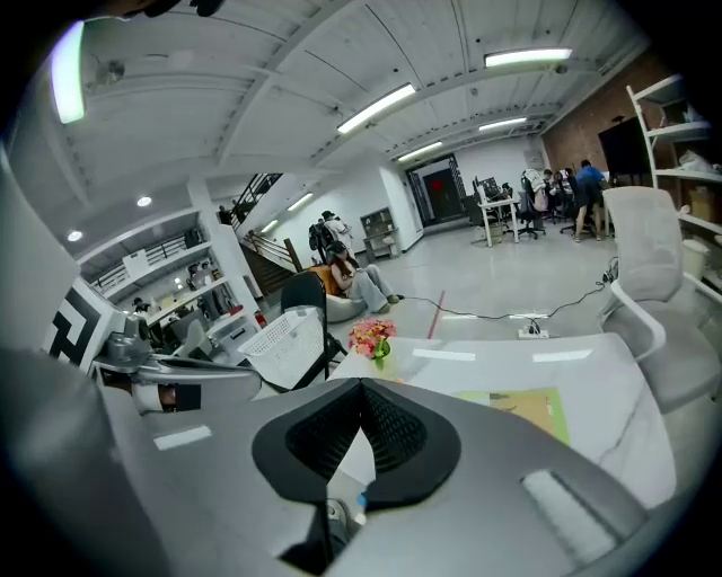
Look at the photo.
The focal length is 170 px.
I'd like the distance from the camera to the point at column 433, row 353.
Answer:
54.0 centimeters
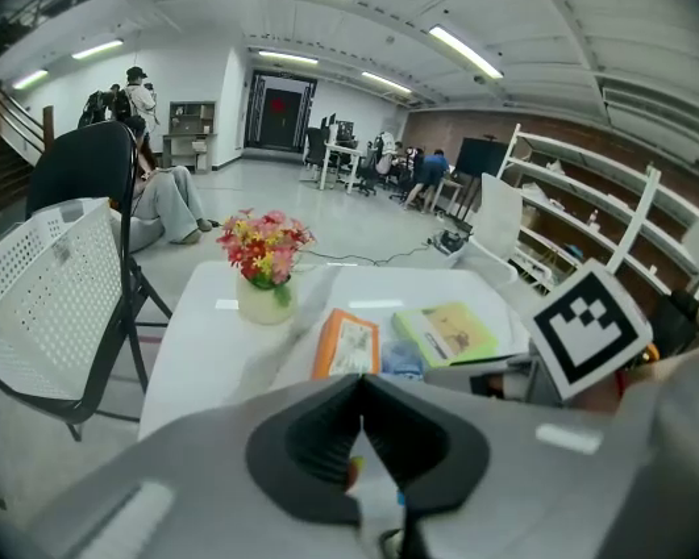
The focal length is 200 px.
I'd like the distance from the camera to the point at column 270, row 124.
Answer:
451.1 centimeters
